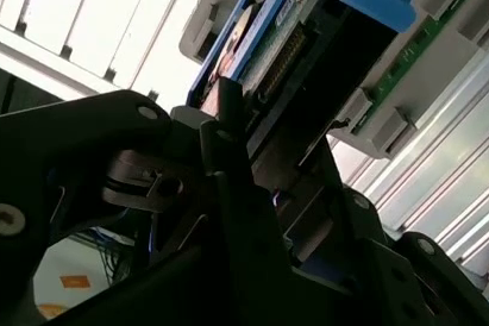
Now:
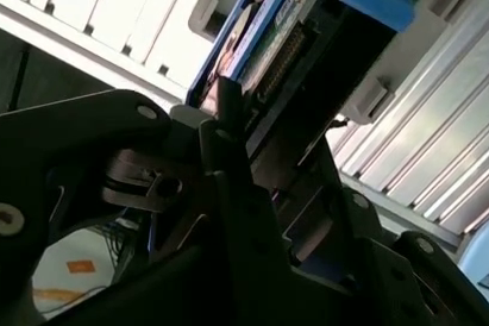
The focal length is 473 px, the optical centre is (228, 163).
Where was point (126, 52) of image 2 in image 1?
[109, 78]
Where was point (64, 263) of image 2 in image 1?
[59, 277]
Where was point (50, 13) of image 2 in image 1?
[21, 34]
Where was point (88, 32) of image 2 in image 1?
[66, 55]
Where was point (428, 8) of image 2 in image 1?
[458, 30]
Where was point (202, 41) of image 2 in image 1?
[195, 65]
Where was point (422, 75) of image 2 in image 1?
[447, 104]
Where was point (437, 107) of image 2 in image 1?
[462, 139]
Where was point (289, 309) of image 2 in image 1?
on the gripper
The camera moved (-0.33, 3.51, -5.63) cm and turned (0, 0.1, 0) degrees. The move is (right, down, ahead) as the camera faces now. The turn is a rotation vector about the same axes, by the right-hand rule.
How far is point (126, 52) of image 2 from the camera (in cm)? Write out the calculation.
Same point in image 1: (109, 78)
Lens distortion: small
Without the rotation = (109, 78) rotated by (0, -0.1, 0) degrees = (108, 78)
Disparity in y = 78 − 52 = 26 px
Pixels from centre = 78 − 163 = -85 px
Depth = (focal length × move down − pixels from centre × move ahead) ÷ disparity = (473 × 3.51 − (-85) × (-5.63)) ÷ 26 = (1660.23 − 478.55) ÷ 26 = 1181.68 ÷ 26 = 45.4 cm
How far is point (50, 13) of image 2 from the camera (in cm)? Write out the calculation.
Same point in image 1: (21, 34)
Lens distortion: small
Without the rotation = (21, 34) rotated by (0, -0.1, 0) degrees = (20, 34)
Disparity in x = 20 − 50 = -30 px
Pixels from centre = 20 − 228 = -208 px
Depth = (focal length × move right − pixels from centre × move ahead) ÷ disparity = (473 × (-0.33) − (-208) × (-5.63)) ÷ (-30) = (-156.09 − 1171.04) ÷ (-30) = -1327.13 ÷ (-30) = 44.2 cm
